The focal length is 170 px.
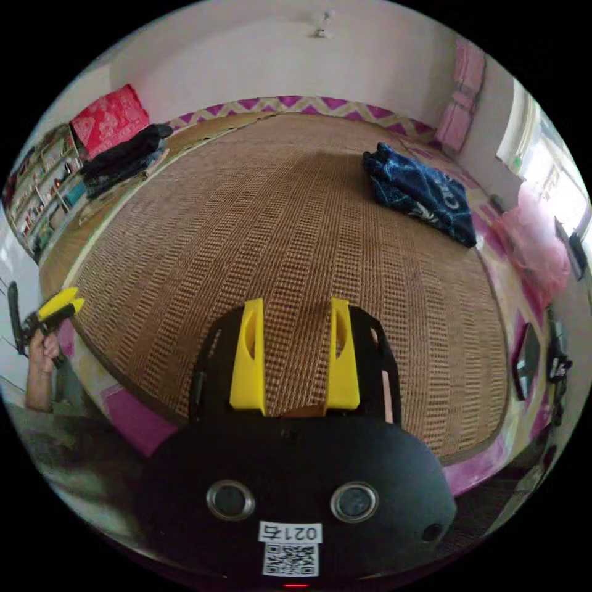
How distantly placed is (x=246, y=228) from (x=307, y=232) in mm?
68

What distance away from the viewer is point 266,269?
0.154 metres

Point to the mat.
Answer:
[296,222]

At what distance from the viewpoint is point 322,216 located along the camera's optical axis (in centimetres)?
18.8

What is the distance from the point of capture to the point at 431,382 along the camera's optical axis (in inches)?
4.31

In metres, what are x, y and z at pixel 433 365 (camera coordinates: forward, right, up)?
(0.115, 0.120, -0.055)

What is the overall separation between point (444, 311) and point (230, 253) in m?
0.227

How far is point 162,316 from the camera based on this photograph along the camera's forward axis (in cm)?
13.4

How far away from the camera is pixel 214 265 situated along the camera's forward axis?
15.7 centimetres

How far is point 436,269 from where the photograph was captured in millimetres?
159

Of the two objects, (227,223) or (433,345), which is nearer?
(433,345)

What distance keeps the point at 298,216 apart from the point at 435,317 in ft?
0.600

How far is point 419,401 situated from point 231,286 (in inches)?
7.38

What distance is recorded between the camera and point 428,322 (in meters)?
0.132

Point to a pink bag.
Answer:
(533, 246)

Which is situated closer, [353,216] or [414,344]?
[414,344]

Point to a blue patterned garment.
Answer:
(419, 191)

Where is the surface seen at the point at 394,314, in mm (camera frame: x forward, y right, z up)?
(136, 87, -11)

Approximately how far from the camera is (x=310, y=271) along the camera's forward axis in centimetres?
15.4
